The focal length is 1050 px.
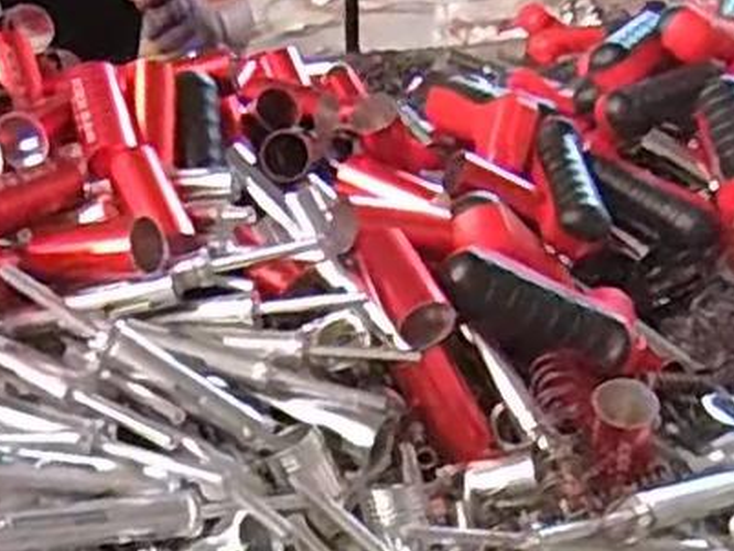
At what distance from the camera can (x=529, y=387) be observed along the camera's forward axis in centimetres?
54.0

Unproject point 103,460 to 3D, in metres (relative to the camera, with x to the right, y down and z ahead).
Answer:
(-0.109, 0.076, 0.432)

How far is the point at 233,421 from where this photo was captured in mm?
478

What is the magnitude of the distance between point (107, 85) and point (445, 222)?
19.8 cm

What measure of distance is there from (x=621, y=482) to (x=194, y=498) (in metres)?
0.206

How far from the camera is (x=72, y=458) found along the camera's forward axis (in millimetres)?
425

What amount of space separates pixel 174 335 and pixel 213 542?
0.337 feet

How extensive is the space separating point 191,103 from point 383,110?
11.3cm

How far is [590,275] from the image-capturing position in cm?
73.9

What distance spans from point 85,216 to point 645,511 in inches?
12.17

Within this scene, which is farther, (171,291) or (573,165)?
(573,165)

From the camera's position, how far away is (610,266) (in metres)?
0.728

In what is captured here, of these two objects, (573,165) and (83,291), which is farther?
(573,165)

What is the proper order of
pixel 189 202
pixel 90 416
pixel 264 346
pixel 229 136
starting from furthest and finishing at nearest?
pixel 229 136, pixel 189 202, pixel 264 346, pixel 90 416

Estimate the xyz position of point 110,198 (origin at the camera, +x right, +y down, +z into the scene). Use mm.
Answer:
(-132, -40, 539)

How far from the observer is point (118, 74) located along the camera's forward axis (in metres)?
0.582

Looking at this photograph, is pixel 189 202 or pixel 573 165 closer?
pixel 189 202

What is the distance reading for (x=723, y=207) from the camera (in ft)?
2.262

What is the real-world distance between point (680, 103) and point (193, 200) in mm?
425

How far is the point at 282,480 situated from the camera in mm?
475

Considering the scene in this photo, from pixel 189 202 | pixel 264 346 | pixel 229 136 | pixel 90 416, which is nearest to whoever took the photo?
pixel 90 416

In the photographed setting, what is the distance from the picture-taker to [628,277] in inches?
28.22

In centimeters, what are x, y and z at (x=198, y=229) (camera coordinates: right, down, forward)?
(-8.7, -2.4, 54.4)
